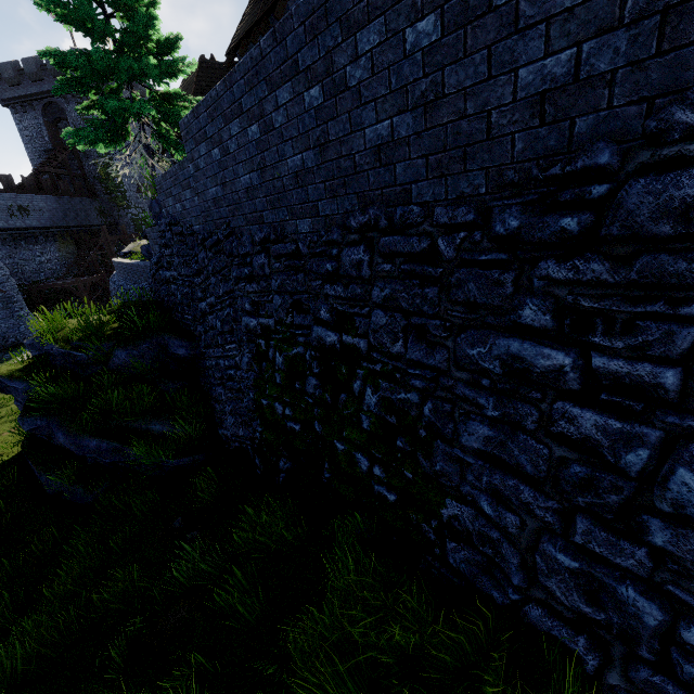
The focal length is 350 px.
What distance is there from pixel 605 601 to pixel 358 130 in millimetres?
4363

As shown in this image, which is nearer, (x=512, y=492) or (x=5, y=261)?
(x=512, y=492)

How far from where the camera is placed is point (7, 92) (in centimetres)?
3522

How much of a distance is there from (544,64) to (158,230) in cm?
1051

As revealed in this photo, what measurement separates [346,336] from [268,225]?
7.86ft

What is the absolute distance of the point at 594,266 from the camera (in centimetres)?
218

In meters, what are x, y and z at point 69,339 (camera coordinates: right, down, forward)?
(-7.55, -0.19, 9.45)

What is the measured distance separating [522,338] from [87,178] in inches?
1951

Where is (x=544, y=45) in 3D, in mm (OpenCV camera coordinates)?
(1225, -1870, 2148)

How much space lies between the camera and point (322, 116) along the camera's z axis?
12.5ft

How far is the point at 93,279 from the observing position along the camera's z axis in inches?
1125

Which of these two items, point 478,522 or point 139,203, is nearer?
point 478,522

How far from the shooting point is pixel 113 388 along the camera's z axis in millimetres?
8398

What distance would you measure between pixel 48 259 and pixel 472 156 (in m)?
39.7

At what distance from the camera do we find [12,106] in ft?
117

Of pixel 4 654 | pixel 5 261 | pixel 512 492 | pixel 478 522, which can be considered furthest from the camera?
pixel 5 261

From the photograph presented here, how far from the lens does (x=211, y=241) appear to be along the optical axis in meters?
7.24

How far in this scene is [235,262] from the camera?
6.45 m

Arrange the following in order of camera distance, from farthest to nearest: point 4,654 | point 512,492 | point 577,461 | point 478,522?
point 4,654 → point 478,522 → point 512,492 → point 577,461

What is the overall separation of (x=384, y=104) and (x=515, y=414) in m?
2.94

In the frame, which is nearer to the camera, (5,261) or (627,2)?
(627,2)

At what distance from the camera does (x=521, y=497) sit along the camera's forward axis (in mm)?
2770

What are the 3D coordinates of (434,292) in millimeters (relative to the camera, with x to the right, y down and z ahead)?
(795, -499, 3160)
